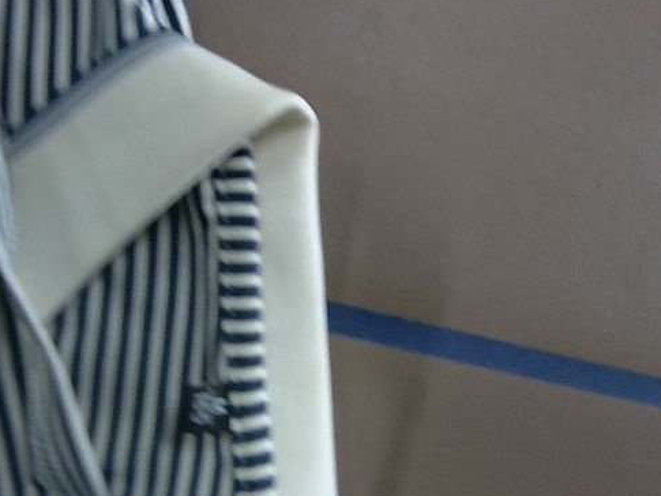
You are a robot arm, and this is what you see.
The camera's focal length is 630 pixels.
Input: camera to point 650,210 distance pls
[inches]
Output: Looks like 8.9 inches.
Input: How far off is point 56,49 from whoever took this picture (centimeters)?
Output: Roughly 17.1 centimeters from the viewpoint.
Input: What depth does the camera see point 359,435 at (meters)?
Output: It's about 0.200 meters away.
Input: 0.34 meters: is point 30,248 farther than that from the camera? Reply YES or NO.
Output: NO
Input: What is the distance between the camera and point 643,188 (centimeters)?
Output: 22.6 centimeters.
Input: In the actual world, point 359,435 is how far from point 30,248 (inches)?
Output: Best guess: 4.4 inches.
